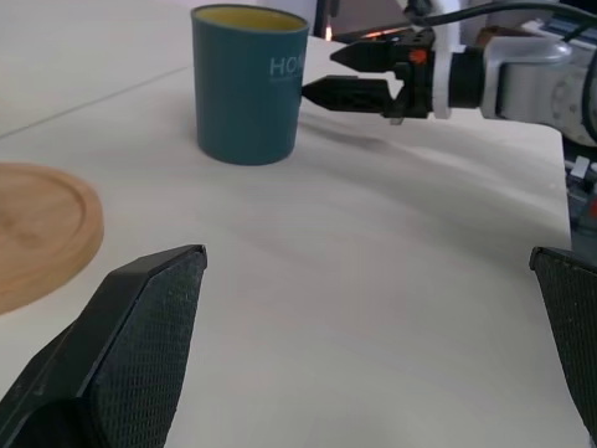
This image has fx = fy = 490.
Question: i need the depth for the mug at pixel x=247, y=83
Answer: 0.323 m

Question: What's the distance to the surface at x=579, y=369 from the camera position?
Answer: 0.081 m

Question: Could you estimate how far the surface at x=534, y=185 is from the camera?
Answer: 0.394 m

